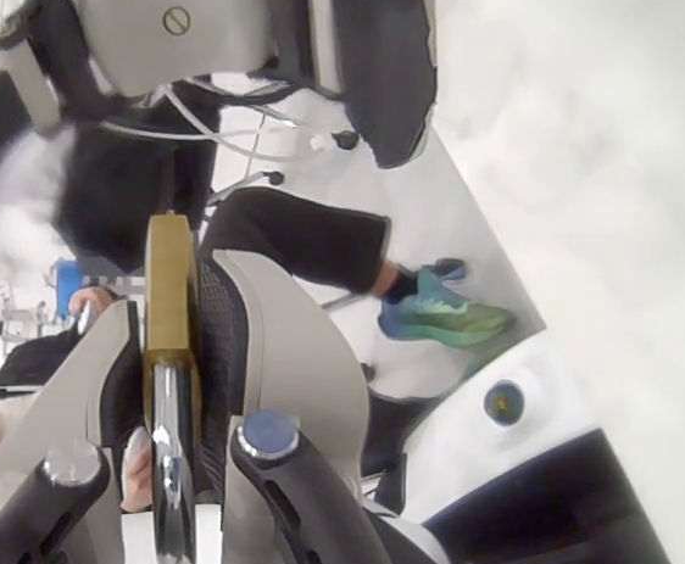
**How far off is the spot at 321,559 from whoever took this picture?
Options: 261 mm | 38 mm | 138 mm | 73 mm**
73 mm

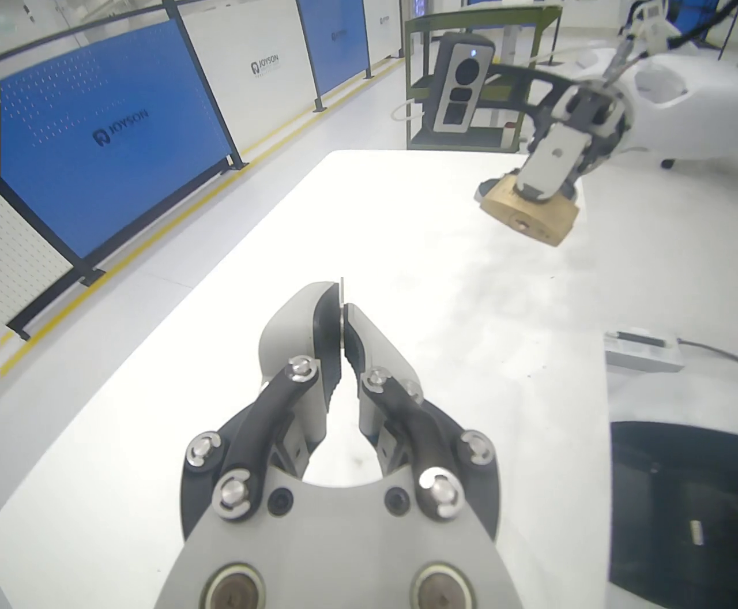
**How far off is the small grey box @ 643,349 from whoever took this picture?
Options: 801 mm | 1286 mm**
801 mm

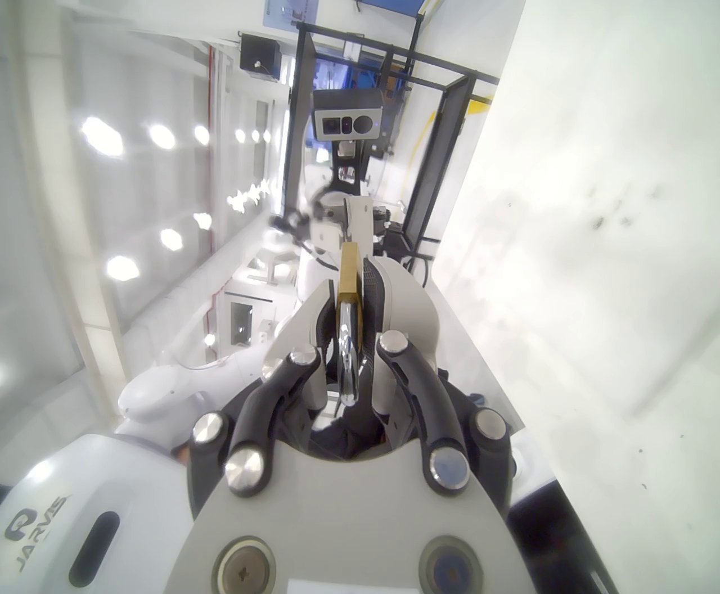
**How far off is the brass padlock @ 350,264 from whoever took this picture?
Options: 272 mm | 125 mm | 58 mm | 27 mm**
125 mm

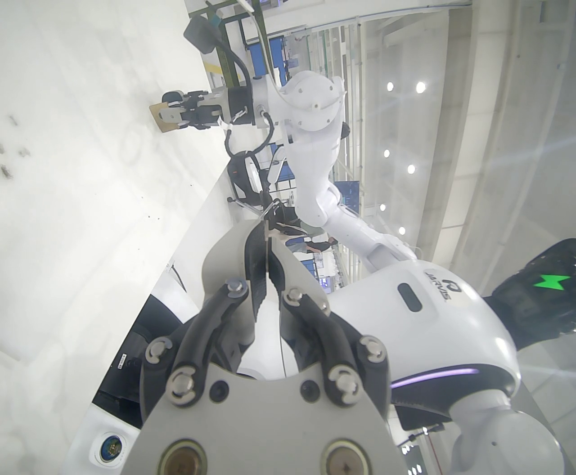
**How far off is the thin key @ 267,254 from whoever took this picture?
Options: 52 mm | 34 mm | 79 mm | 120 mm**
120 mm

